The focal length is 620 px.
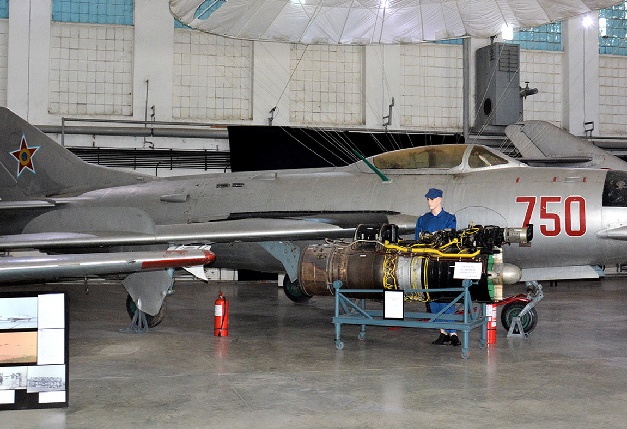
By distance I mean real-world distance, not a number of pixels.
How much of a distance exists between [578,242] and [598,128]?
14.5m

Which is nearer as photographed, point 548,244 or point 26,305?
point 26,305

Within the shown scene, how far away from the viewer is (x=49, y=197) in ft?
38.5

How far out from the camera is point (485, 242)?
271 inches

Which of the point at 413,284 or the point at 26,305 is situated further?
the point at 413,284

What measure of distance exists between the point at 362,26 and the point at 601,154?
6.26 m

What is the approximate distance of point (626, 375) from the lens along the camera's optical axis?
614 cm

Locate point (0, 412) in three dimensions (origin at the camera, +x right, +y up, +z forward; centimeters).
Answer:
(-237, -150, 455)

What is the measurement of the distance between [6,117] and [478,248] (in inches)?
365

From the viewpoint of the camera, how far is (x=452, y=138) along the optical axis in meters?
19.3

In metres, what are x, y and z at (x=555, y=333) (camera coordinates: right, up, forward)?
(3.36, -1.66, 8.81)

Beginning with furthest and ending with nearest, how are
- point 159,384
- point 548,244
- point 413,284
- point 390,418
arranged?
1. point 548,244
2. point 413,284
3. point 159,384
4. point 390,418

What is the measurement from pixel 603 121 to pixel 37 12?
1801cm

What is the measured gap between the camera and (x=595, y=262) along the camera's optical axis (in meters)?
8.19

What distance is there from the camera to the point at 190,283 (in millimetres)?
17380

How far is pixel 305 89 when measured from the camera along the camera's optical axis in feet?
61.5

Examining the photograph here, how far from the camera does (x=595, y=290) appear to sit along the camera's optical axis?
52.0ft

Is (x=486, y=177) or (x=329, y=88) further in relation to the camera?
(x=329, y=88)

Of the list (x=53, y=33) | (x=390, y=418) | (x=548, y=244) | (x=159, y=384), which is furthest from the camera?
(x=53, y=33)

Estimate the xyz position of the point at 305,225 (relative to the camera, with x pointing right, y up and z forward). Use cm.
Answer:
(-11, -14, 821)

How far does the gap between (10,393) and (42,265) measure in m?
0.99

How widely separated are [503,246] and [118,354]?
5.21 metres

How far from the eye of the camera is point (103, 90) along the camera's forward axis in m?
17.4
